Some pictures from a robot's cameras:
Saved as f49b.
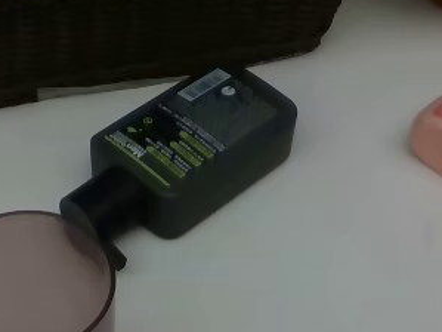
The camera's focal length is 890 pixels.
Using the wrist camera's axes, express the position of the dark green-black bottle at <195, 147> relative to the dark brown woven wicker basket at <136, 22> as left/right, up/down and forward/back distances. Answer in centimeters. right 3.1 centimeters / down 7.5 centimeters / back 4.3 centimeters
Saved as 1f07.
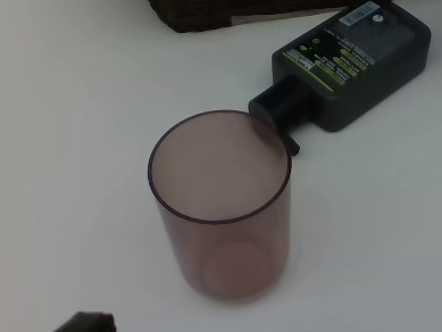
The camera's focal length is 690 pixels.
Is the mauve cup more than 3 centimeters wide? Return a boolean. true
